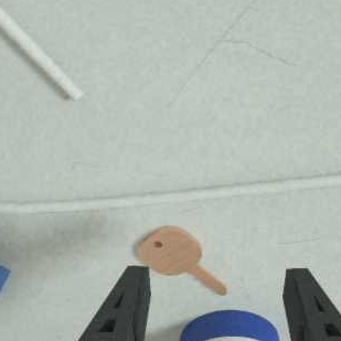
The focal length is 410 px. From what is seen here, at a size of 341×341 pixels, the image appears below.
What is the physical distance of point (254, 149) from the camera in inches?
6.13

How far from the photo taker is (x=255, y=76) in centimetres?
13.9

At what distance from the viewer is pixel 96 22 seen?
133 millimetres

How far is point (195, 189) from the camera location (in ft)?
0.55

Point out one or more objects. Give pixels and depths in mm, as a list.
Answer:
- key (177, 255): 186 mm

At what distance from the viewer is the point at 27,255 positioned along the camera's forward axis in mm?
195

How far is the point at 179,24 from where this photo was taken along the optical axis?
0.13 meters
